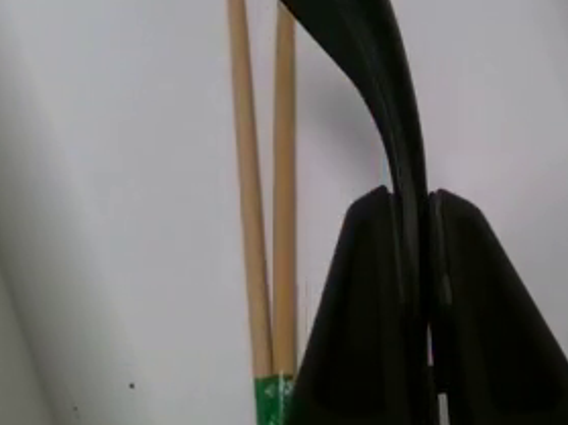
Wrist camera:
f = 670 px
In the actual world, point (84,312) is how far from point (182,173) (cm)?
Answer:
Approx. 5.8cm
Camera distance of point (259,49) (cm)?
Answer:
Approx. 24.4cm
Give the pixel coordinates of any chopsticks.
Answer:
(251,167)
